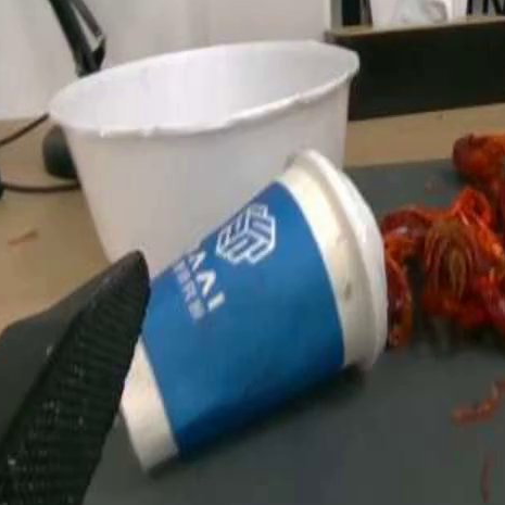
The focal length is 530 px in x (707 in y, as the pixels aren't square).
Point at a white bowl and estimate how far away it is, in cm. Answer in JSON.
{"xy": [180, 135], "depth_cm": 30.2}
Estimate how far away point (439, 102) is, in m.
0.644
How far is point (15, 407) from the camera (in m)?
0.075
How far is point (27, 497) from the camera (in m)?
0.075
